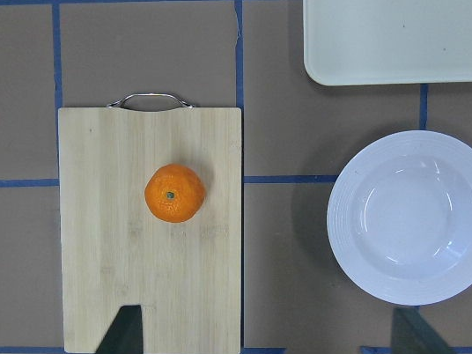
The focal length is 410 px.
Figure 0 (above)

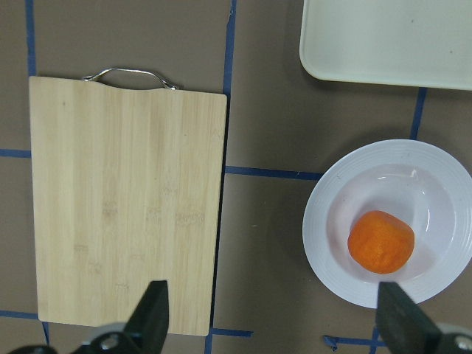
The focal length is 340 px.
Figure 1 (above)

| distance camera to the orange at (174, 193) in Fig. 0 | 47.2 centimeters |
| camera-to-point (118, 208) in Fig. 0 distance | 54.2 centimeters |
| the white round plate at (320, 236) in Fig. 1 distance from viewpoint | 43.6 centimeters |
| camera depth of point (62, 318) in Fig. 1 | 48.1 centimeters |
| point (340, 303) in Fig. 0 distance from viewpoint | 56.3 centimeters |
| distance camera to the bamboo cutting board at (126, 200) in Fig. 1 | 44.7 centimeters |
